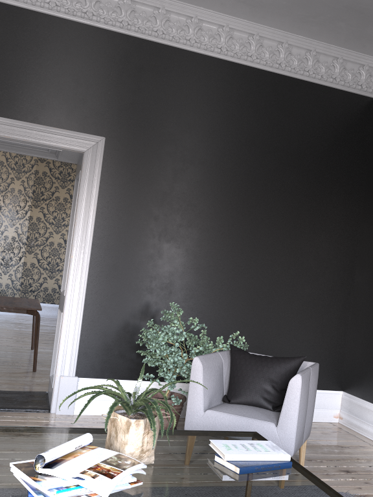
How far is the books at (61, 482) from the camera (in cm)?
197.9
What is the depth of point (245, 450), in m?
2.559
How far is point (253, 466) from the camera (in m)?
2.492
